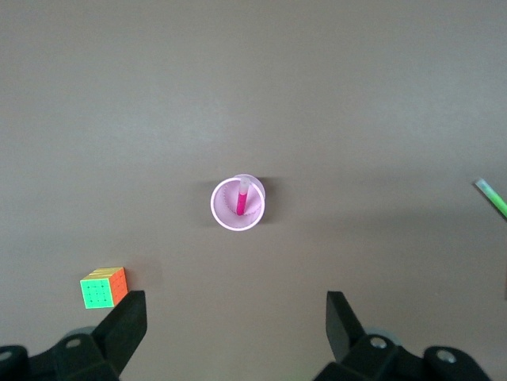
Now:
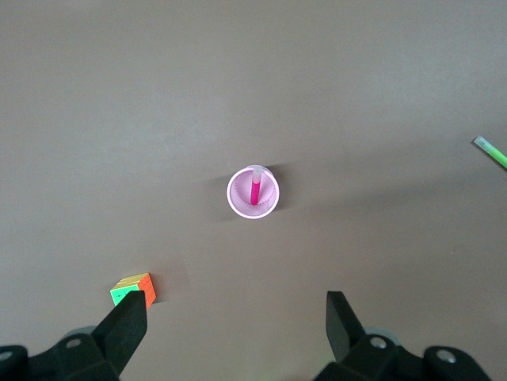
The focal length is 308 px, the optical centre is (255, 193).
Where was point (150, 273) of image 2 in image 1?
[125, 268]
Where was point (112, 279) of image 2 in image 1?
[84, 269]
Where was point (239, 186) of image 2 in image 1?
[226, 195]
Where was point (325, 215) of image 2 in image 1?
[311, 236]
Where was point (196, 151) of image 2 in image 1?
[189, 151]
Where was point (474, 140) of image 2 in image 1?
[475, 182]
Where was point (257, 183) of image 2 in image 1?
[244, 195]
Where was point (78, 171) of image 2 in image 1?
[66, 154]
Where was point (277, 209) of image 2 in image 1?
[262, 222]
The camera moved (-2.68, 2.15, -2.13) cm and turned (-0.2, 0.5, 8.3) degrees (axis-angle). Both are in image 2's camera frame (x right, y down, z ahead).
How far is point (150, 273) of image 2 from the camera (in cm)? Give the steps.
Same point in image 1: (125, 268)
Lens distortion: small
Without the rotation = (125, 268) rotated by (0.2, -0.5, -8.3) degrees = (134, 285)
Shift in x = 134 - 150 = -16 px
Pixels from centre = 134 - 255 = -121 px
Depth = (focal length · move right - pixels from centre · move ahead) / shift = (308 · (-2.68) - (-121) · (-2.13)) / (-16) = (-825.44 - 257.73) / (-16) = -1083.17 / (-16) = 67.7 cm
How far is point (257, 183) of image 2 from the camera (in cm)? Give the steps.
Same point in image 1: (244, 195)
Lens distortion: small
Without the rotation = (244, 195) rotated by (0.2, -0.5, -8.3) degrees = (242, 196)
Shift in x = 242 - 257 = -15 px
Pixels from centre = 242 - 255 = -13 px
Depth = (focal length · move right - pixels from centre · move ahead) / shift = (308 · (-2.68) - (-13) · (-2.13)) / (-15) = (-825.44 - 27.69) / (-15) = -853.13 / (-15) = 56.9 cm
